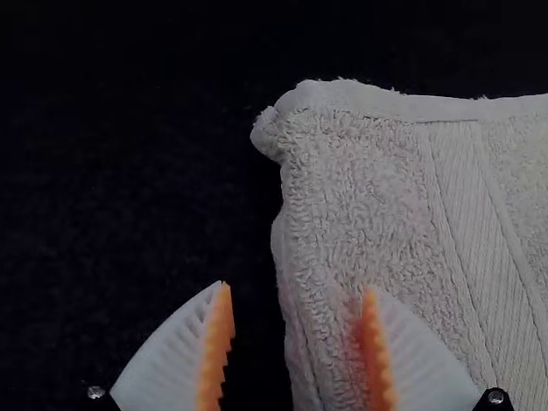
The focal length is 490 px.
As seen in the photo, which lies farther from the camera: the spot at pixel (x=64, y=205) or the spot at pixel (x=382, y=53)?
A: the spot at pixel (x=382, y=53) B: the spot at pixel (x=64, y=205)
A
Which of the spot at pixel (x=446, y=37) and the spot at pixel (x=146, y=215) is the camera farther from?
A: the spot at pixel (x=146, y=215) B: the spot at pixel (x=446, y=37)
B
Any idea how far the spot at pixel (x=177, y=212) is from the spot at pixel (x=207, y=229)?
0.9 cm
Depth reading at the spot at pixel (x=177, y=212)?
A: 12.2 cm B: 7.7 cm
A
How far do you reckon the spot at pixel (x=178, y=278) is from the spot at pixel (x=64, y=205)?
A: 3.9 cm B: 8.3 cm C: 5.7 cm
A
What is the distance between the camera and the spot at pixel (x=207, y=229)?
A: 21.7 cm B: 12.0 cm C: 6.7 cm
B
